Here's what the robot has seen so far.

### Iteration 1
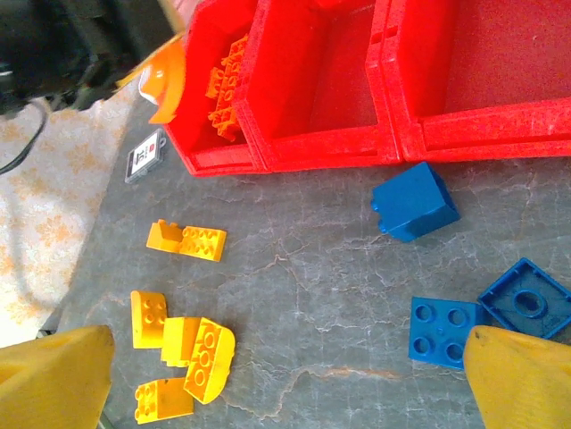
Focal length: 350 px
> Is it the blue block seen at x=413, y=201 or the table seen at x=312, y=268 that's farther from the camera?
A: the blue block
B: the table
B: the table
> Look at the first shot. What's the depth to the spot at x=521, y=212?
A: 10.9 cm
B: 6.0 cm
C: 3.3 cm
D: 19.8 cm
D: 19.8 cm
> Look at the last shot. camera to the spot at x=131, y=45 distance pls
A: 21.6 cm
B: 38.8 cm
A: 21.6 cm

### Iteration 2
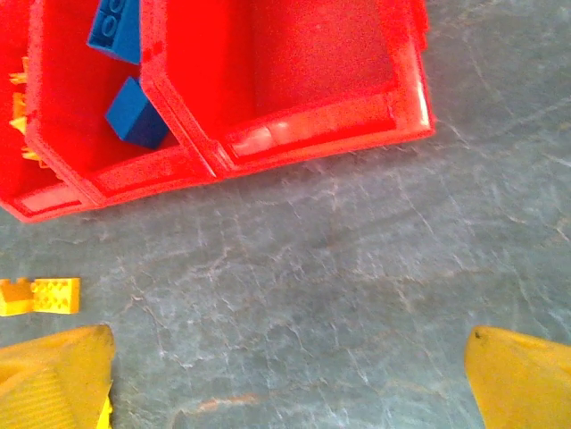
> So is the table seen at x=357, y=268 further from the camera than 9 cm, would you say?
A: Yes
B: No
A: Yes
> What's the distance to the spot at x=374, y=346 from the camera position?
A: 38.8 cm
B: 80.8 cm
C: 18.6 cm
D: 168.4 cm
C: 18.6 cm
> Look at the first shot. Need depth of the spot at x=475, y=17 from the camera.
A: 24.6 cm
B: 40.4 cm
A: 24.6 cm
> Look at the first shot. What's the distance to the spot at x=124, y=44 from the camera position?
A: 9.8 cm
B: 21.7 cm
B: 21.7 cm

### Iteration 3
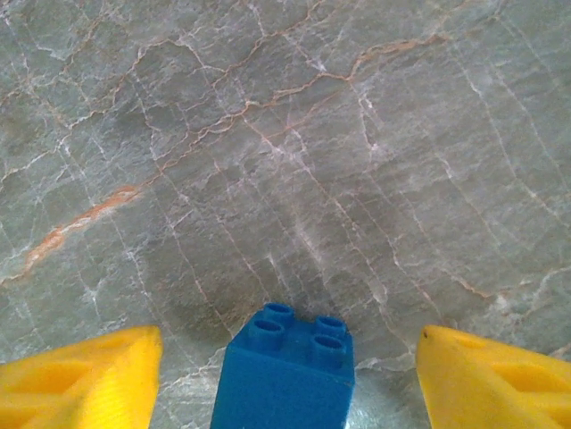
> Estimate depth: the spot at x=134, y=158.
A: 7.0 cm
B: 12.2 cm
B: 12.2 cm
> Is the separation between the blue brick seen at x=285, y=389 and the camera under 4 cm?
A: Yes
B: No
B: No
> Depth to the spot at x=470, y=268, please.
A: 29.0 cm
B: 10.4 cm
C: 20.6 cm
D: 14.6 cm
B: 10.4 cm
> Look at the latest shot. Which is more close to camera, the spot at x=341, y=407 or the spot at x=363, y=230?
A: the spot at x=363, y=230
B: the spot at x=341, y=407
B: the spot at x=341, y=407

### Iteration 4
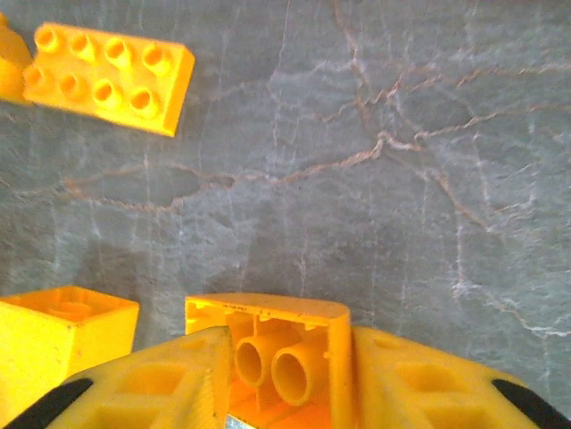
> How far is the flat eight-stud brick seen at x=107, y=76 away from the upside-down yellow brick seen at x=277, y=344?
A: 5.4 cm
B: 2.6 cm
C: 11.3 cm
C: 11.3 cm
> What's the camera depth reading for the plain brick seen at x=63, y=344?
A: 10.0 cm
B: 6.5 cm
A: 10.0 cm

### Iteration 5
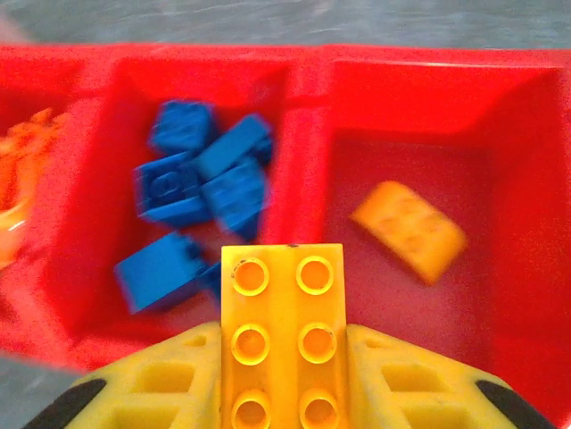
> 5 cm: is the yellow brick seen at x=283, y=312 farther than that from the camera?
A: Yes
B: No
A: Yes
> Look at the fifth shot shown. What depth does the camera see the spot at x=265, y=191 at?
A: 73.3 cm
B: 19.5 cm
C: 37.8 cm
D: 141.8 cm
B: 19.5 cm
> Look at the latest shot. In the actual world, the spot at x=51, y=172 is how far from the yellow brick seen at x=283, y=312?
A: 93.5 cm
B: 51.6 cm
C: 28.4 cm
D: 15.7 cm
D: 15.7 cm

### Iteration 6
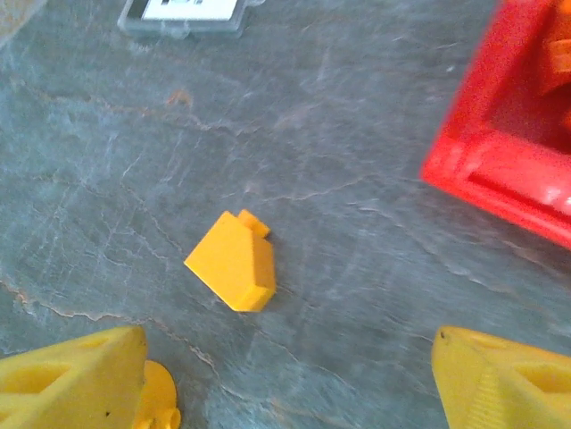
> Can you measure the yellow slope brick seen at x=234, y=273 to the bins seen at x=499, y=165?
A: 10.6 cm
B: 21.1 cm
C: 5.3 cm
A: 10.6 cm
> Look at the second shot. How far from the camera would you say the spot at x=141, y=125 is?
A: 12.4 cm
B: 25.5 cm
B: 25.5 cm
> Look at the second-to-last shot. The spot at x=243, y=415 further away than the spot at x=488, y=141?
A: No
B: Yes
A: No
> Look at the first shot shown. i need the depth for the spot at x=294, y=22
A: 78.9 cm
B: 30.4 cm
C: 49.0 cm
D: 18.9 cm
B: 30.4 cm
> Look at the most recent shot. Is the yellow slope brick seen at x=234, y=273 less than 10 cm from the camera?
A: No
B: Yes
A: No
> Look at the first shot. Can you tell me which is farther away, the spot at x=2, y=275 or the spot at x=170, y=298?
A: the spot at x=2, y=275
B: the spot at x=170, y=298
A: the spot at x=2, y=275
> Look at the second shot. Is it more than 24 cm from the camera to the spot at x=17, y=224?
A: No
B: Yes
B: Yes
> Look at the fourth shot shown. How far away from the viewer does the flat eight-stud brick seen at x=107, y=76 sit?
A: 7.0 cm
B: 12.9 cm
B: 12.9 cm
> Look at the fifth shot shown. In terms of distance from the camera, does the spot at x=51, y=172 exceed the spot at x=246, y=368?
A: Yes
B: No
A: Yes
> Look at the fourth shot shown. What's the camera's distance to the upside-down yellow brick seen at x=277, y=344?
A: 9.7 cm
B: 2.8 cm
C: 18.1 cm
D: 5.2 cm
A: 9.7 cm
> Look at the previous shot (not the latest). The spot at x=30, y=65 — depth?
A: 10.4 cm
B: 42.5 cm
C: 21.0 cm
C: 21.0 cm
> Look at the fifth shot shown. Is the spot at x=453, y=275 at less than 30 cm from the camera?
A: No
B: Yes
B: Yes
